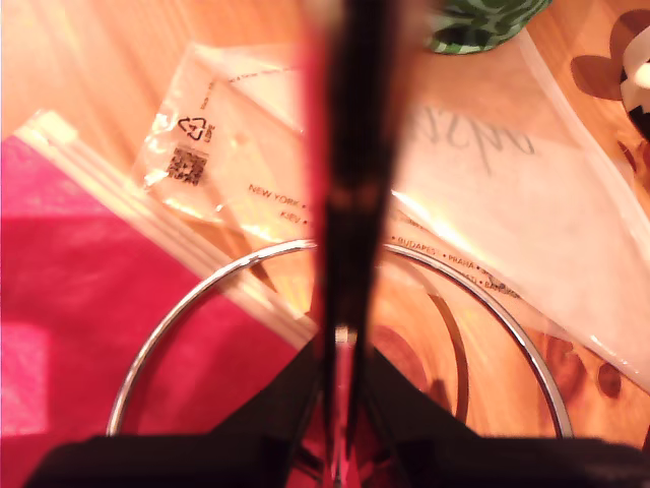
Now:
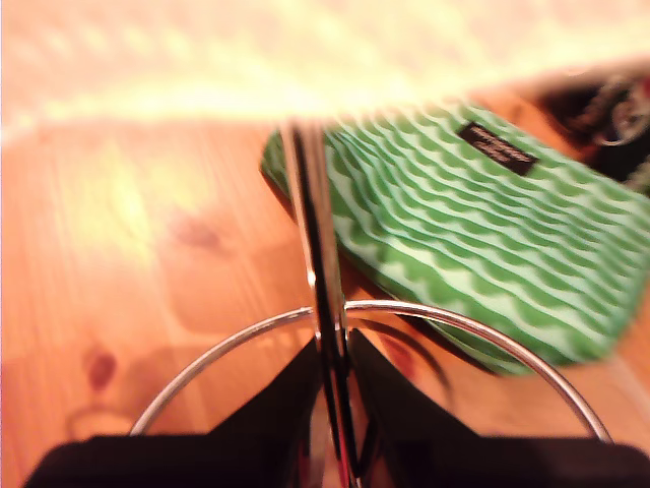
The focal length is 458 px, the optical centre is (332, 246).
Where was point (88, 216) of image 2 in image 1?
out of view
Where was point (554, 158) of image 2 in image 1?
out of view
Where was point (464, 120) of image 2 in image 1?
out of view
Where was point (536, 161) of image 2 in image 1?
out of view
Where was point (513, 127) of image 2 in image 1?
out of view
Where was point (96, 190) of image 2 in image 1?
out of view
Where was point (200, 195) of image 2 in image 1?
out of view
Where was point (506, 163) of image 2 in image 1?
out of view
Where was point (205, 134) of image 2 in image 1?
out of view
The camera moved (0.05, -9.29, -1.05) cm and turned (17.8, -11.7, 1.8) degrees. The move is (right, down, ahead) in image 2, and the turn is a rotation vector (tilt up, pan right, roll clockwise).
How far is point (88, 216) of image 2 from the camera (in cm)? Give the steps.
Match in image 1: out of view, so can't triangulate
Depth by eye ≈ 26.6 cm
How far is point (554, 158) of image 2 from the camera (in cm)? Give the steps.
Match in image 1: out of view, so can't triangulate
Depth by eye ≈ 29.2 cm
